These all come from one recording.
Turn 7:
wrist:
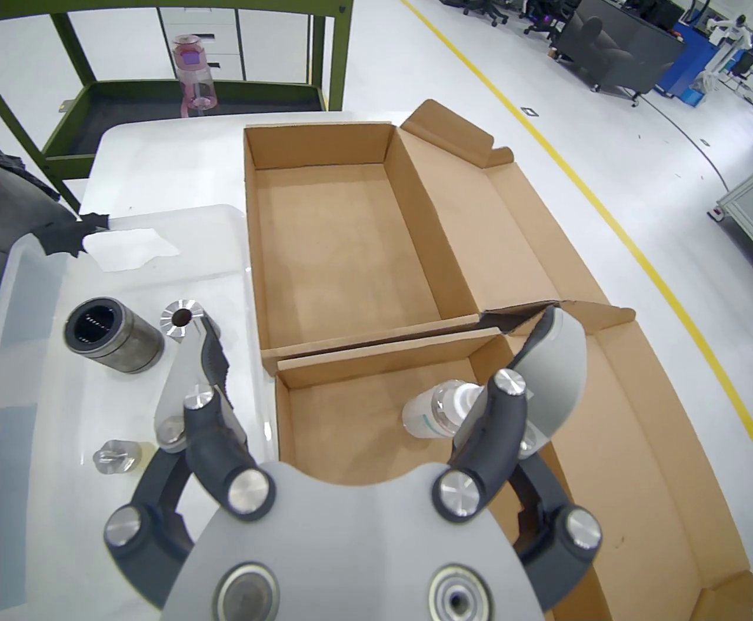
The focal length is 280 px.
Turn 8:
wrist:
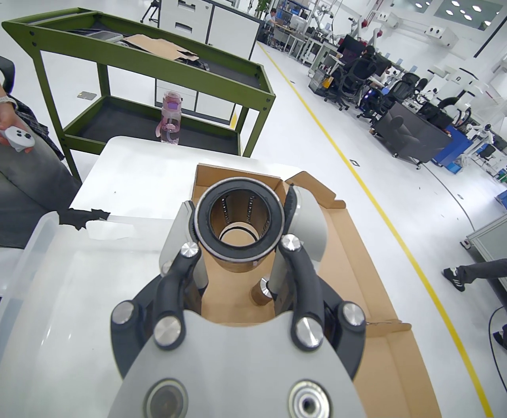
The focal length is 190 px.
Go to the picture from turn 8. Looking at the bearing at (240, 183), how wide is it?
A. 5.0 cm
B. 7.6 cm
A.
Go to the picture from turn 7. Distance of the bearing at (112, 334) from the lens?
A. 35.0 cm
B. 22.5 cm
B.
